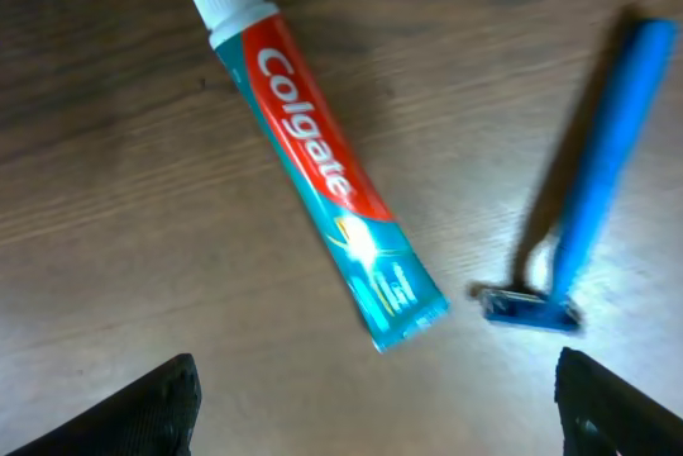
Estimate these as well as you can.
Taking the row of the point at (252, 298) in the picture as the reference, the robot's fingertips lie below it.
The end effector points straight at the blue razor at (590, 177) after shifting 77 mm right and 28 mm up.
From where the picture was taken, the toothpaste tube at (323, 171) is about 126 mm away.
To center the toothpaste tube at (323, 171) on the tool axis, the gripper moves 12 mm left and 34 mm up.
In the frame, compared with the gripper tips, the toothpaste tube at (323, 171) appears higher.
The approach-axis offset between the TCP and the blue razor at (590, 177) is 62 mm.
